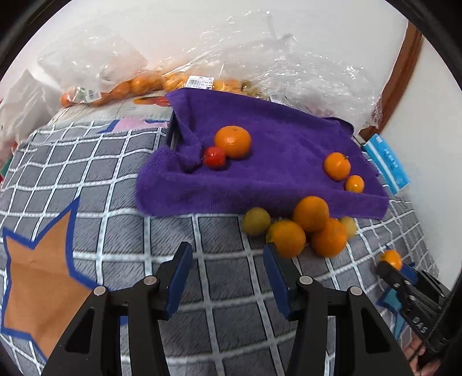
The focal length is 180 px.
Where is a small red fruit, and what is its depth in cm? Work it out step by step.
Location: (214, 158)
Edge pixels: (202, 157), (225, 157)
Apparent span = 225 − 202 = 23 px
Real span ≈ 2.3 cm
Depth = focal length × real span ÷ apparent span = 180 × 2.3 ÷ 23 = 18.0 cm
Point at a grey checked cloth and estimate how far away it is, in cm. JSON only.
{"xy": [228, 328], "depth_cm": 9.9}
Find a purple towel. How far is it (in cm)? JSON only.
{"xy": [283, 170], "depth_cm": 21.1}
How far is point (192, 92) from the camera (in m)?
0.237
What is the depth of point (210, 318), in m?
0.102
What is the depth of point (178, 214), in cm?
14.4
